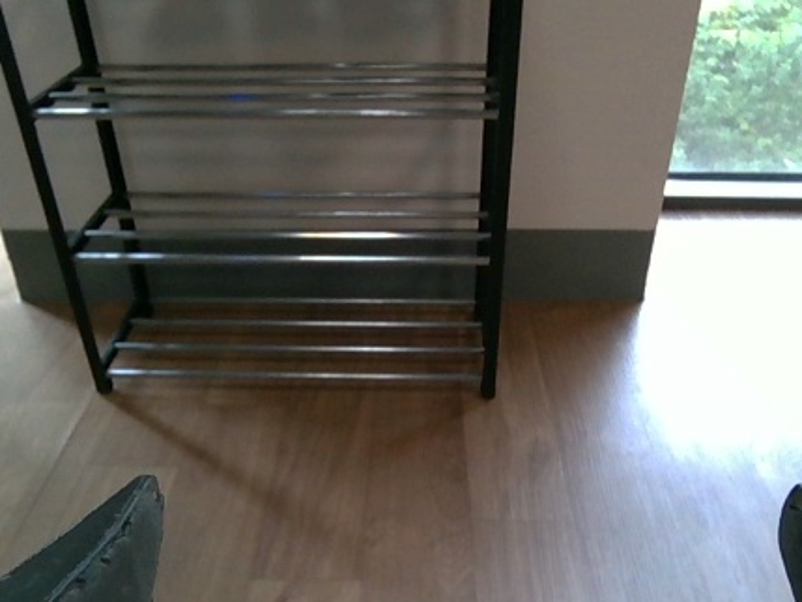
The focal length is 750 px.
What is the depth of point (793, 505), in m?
0.096
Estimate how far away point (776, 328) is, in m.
1.107
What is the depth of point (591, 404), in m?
0.945
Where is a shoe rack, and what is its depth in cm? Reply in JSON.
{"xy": [434, 337], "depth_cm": 108.0}
